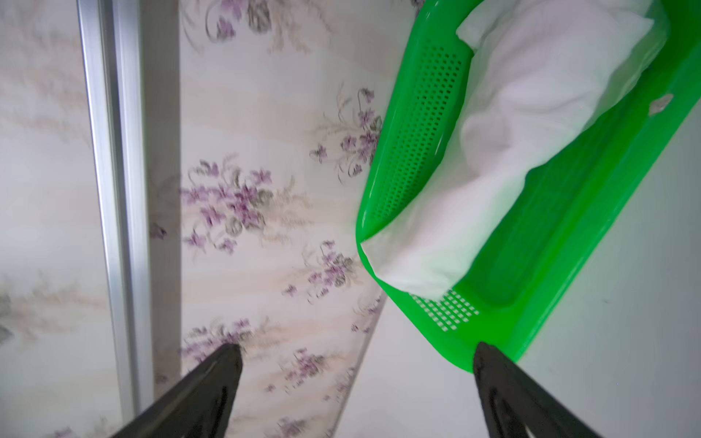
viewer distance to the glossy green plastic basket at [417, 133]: 0.35m
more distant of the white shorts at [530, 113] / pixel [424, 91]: pixel [424, 91]
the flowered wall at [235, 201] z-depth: 0.31m
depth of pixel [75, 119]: 0.21m
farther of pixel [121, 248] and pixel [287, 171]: pixel [287, 171]
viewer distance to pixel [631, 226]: 0.23m
